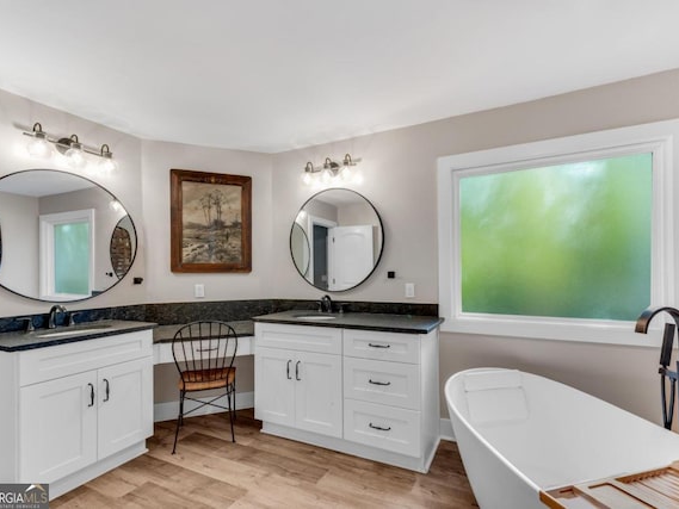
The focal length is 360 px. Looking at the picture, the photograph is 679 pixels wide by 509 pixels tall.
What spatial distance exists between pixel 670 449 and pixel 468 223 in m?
1.73

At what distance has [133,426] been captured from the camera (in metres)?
2.54

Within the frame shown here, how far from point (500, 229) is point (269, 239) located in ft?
7.01

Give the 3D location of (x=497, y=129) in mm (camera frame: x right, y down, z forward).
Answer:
(1163, -923, 2579)

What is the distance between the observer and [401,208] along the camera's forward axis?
295cm

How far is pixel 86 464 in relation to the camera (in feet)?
7.42

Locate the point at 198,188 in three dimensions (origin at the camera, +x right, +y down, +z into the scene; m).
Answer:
(-1.30, -0.61, 3.37)

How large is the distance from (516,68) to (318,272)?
2.17 m

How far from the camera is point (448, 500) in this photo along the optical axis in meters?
2.01

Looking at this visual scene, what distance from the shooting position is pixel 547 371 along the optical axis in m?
2.40

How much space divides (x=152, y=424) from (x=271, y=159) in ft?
8.16

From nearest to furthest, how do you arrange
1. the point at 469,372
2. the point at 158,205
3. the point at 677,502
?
the point at 677,502, the point at 469,372, the point at 158,205

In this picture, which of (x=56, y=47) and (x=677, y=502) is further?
(x=56, y=47)

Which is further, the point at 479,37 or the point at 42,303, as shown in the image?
the point at 42,303

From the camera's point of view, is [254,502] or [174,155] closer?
[254,502]

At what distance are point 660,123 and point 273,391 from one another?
10.4 feet

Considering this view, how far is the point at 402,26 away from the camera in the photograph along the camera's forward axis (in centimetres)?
172

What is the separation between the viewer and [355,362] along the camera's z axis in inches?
98.6

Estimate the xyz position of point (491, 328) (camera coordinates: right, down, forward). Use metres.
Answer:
(1.11, 0.54, 2.57)

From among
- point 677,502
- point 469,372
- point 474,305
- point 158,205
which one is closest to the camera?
point 677,502

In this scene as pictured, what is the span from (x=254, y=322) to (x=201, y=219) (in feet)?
3.72

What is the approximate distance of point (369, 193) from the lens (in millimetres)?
3083

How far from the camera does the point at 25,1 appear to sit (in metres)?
1.61
